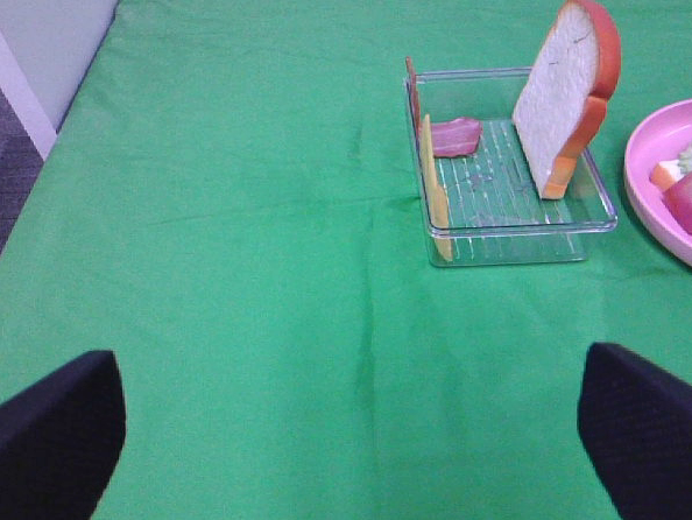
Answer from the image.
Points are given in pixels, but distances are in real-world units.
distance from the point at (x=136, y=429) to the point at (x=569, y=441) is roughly 26.8 cm
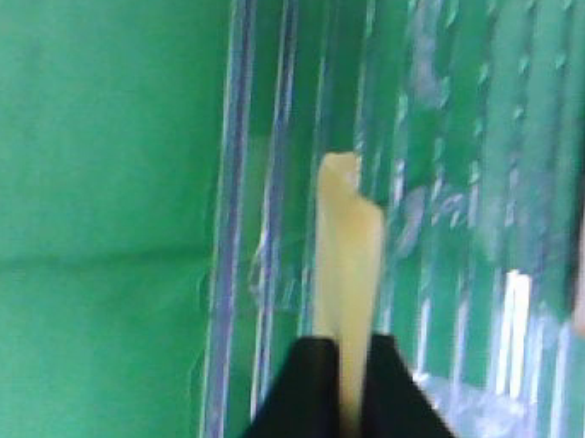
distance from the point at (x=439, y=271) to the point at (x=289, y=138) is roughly 5.7 cm
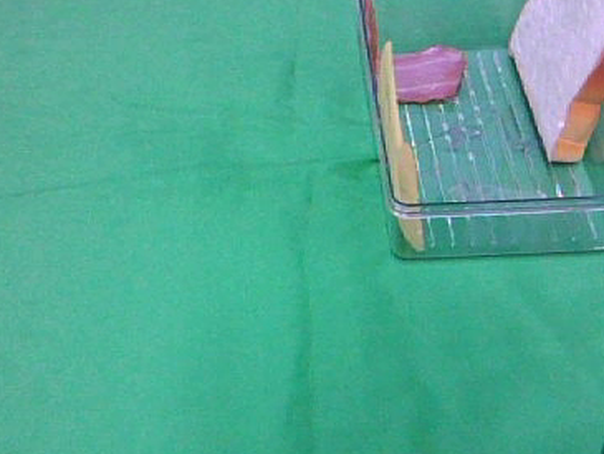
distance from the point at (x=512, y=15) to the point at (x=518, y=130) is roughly 8.7 cm
